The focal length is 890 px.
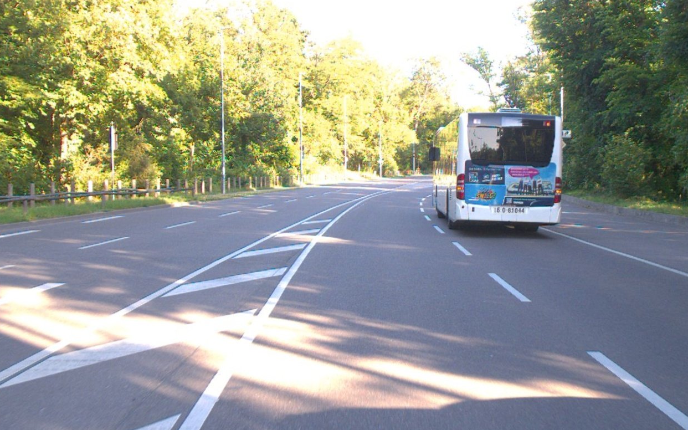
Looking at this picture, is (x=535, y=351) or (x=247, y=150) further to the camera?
(x=247, y=150)

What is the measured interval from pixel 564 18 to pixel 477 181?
95.2 ft

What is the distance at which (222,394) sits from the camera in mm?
6321

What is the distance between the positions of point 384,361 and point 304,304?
323 centimetres

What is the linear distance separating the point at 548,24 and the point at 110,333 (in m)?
42.4

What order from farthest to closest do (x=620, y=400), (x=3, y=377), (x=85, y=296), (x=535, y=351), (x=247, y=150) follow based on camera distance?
(x=247, y=150), (x=85, y=296), (x=535, y=351), (x=3, y=377), (x=620, y=400)

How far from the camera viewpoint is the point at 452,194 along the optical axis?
75.8 ft

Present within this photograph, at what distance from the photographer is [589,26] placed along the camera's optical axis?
4557 centimetres

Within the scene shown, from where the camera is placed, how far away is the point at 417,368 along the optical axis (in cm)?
733

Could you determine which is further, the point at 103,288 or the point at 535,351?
the point at 103,288

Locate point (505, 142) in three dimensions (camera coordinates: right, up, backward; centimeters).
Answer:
(373, 161, -2051)

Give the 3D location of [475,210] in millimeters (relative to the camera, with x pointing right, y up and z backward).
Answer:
(3037, 100, -20581)

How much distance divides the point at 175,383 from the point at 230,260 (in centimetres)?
919

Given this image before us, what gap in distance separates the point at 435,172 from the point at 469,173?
11455 mm

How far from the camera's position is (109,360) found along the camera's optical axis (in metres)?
7.55

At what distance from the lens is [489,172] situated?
20553 mm

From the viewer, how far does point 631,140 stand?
127 feet

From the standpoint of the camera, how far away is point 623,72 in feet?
134

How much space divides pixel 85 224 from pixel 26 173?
810 centimetres

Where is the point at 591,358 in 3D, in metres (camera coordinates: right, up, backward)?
(2.12, -1.17, -7.64)

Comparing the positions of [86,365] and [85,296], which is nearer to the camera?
[86,365]

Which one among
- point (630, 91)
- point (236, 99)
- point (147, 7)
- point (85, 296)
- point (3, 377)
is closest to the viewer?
point (3, 377)

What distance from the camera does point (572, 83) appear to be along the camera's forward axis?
153ft
